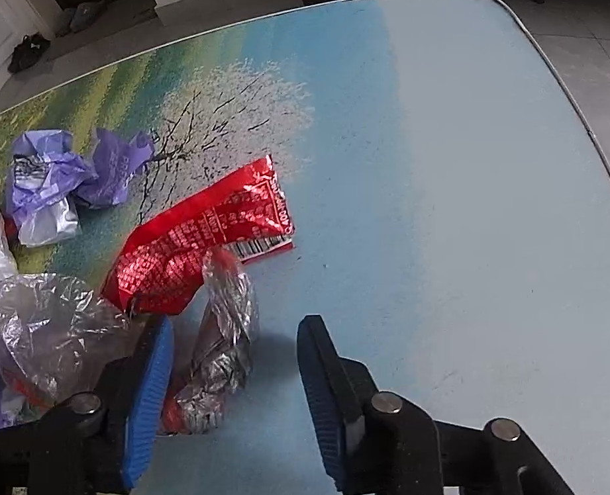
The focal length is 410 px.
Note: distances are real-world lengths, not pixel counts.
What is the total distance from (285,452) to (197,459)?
30 millimetres

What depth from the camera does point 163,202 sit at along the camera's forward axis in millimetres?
185

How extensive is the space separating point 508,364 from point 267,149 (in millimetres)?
137

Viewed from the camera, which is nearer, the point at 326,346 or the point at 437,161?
the point at 326,346

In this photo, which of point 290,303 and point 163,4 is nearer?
point 290,303

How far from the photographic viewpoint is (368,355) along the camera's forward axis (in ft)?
0.420

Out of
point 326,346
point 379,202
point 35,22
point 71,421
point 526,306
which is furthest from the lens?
point 35,22

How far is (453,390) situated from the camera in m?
0.116

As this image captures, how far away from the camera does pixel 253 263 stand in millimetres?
156

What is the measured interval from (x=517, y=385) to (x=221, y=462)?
0.097m

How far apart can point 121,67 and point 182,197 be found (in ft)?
0.564

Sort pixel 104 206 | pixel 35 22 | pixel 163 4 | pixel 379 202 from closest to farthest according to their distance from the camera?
1. pixel 379 202
2. pixel 104 206
3. pixel 163 4
4. pixel 35 22

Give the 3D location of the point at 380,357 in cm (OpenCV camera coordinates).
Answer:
(2.5, 3.5, 12.7)

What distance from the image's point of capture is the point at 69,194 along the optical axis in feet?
0.578

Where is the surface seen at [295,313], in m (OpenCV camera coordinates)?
(-0.003, 0.023, 0.141)

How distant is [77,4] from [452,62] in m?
2.530

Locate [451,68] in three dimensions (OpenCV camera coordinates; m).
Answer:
(0.078, -0.089, 0.185)

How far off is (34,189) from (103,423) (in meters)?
0.145

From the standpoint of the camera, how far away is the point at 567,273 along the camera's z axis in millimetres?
123

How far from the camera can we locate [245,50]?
237 mm

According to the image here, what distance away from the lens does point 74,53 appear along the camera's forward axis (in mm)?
1547

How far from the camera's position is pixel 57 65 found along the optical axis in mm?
1544
